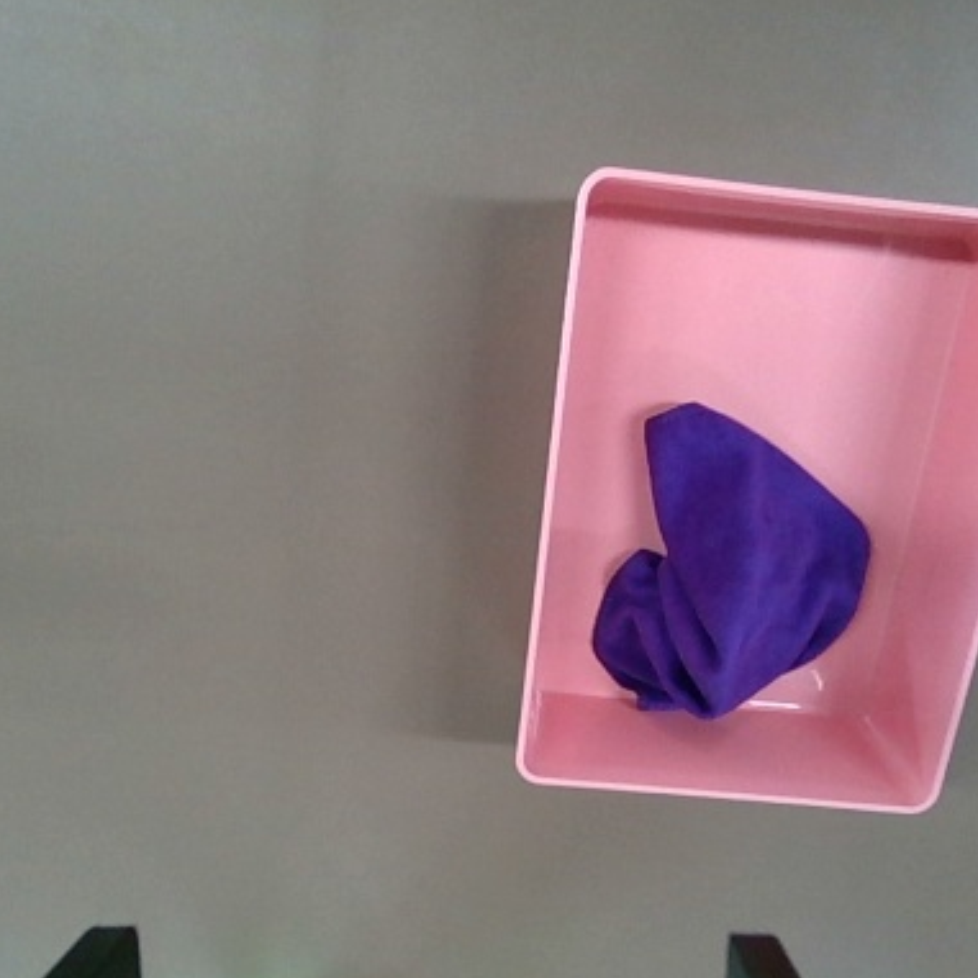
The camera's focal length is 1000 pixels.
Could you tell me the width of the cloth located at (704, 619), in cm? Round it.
Close to 13 centimetres.
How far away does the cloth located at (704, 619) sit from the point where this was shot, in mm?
Approximately 565 millimetres.
